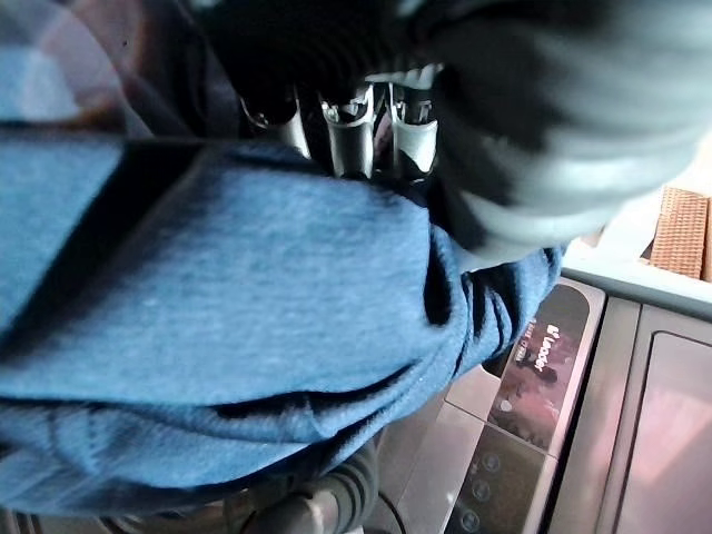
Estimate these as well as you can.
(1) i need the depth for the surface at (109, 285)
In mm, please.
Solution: 52 mm
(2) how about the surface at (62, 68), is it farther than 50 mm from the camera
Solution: Yes
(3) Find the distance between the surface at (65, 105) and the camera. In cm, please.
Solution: 8.5 cm
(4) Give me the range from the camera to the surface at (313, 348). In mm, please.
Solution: 68 mm
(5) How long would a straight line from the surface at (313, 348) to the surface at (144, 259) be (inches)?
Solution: 1.3 in
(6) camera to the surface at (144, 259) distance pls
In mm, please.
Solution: 53 mm
